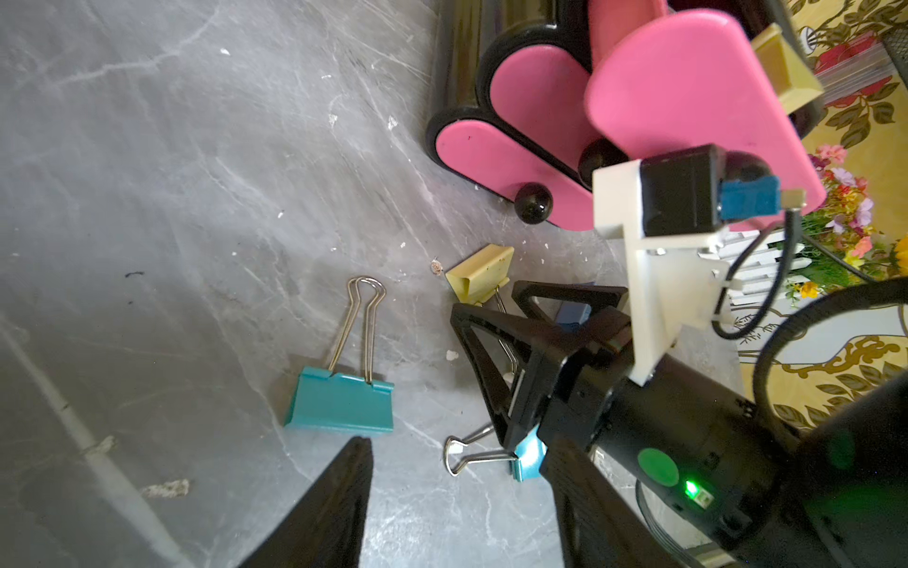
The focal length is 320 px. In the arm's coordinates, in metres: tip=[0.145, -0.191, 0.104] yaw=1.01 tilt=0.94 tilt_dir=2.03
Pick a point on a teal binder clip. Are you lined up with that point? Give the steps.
Teal binder clip: at (338, 403)
Going straight down, the gripper lands at: (358, 422)
Error right in the picture ≈ -0.010 m
Error up in the picture ≈ 0.009 m
Picture right, in the arm's axes = (cos(yaw), sin(yaw)) = (cos(1.01), sin(1.01)) = (0.532, 0.847)
Picture up, in the arm's axes = (-sin(yaw), cos(yaw)) = (-0.847, 0.532)
Move = error right × picture right + error up × picture up = -0.010 × (0.532, 0.847) + 0.009 × (-0.847, 0.532) = (-0.013, -0.004) m
Goal = tip + move = (0.145, -0.191) + (-0.013, -0.004) = (0.132, -0.195) m
Length of the move = √((-0.013)² + (-0.004)²) = 0.014 m
Lined up (within 0.02 m)? 0.014 < 0.02, so yes
